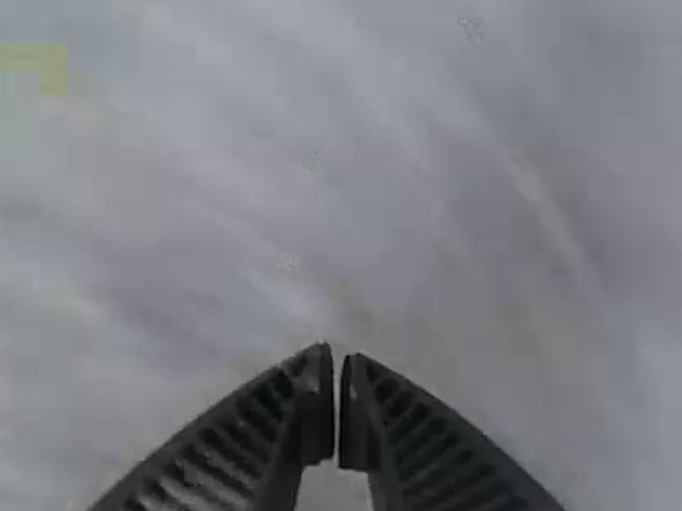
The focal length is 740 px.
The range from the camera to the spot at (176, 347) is 309mm.
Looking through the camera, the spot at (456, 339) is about 313mm away.
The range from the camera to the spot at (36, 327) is 308mm.
